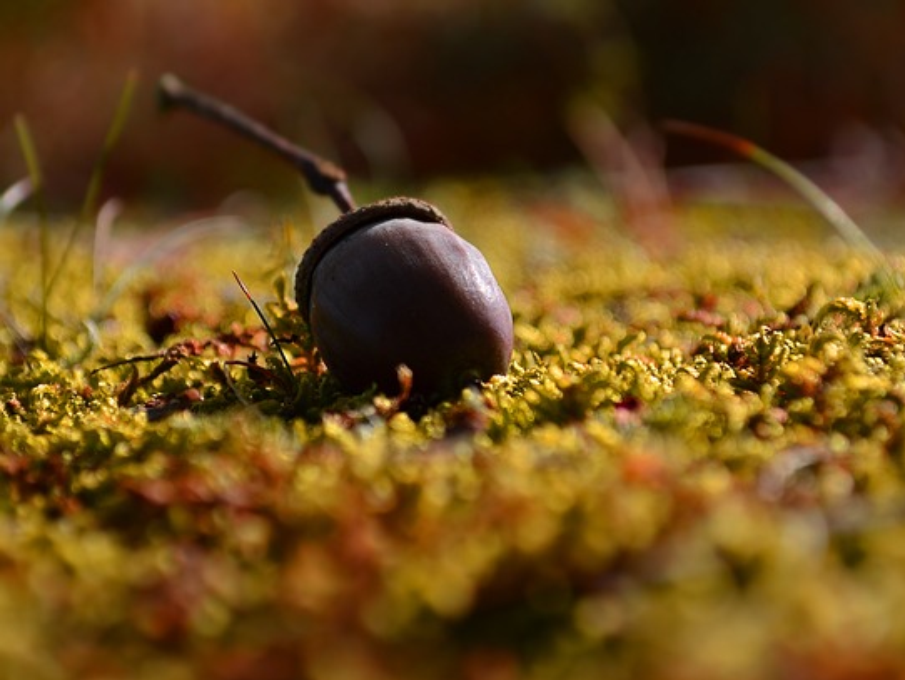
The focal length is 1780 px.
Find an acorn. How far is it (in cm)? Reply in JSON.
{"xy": [386, 279], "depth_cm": 14.6}
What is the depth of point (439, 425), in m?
0.141
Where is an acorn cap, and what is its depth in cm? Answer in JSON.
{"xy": [351, 228], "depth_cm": 15.2}
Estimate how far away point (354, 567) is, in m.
0.114
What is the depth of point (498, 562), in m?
0.112
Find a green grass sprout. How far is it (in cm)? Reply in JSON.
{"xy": [40, 219], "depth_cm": 17.4}
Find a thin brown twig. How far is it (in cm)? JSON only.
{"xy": [261, 136], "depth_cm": 16.5}
